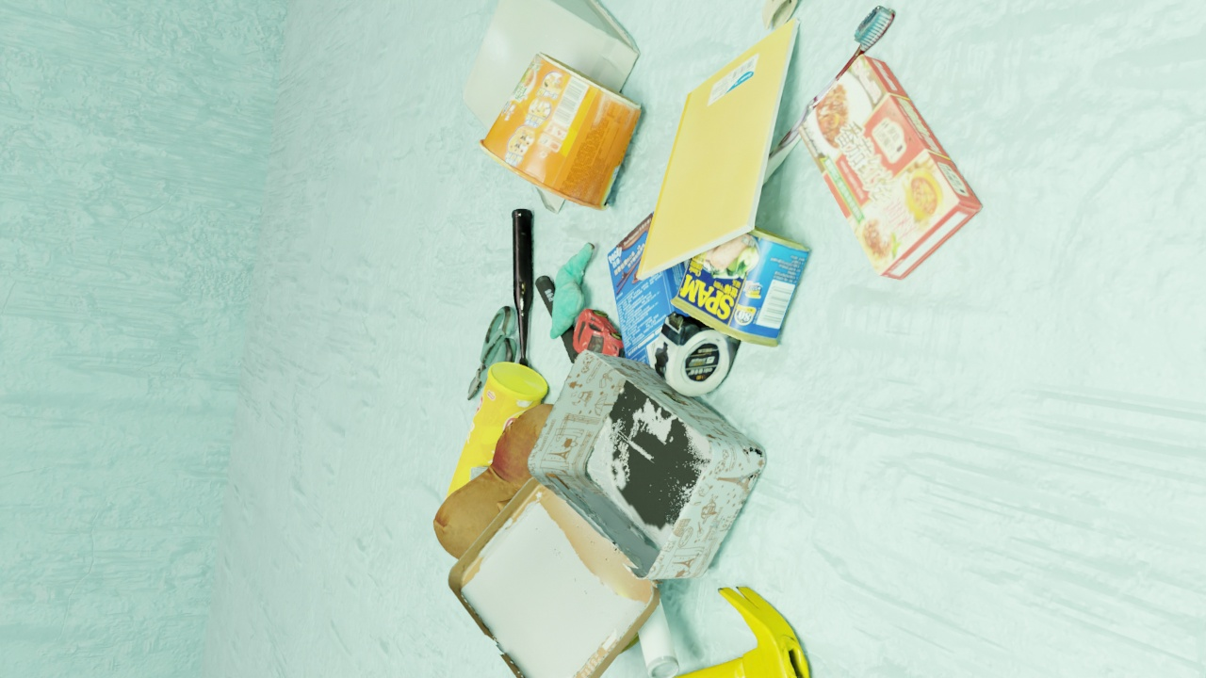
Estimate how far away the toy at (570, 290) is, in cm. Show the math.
Edge pixels: (591, 243), (553, 338)
Real size ~ 11.2 cm
Size in pixels = sqrt((591 - 553)**2 + (338 - 243)**2) = 102 px
Focal length ~ 860 px
Distance = focal length * real size / size in pixels = 860 * 11.2 / 102 = 94.4 cm
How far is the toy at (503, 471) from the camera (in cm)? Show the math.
Edge pixels: (554, 406), (439, 542)
Real size ~ 18.2 cm
Size in pixels = sqrt((554 - 439)**2 + (542 - 406)**2) = 178 px
Distance = focal length * real size / size in pixels = 860 * 18.2 / 178 = 87.9 cm
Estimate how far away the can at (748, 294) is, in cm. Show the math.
Edge pixels: (687, 263), (791, 299)
Real size ~ 8.9 cm
Size in pixels = sqrt((791 - 687)**2 + (299 - 263)**2) = 110 px
Distance = focal length * real size / size in pixels = 860 * 8.9 / 110 = 69.6 cm
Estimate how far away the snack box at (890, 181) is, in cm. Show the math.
Edge pixels: (828, 90), (936, 249)
Real size ~ 13.5 cm
Size in pixels = sqrt((936 - 828)**2 + (249 - 90)**2) = 192 px
Distance = focal length * real size / size in pixels = 860 * 13.5 / 192 = 60.5 cm
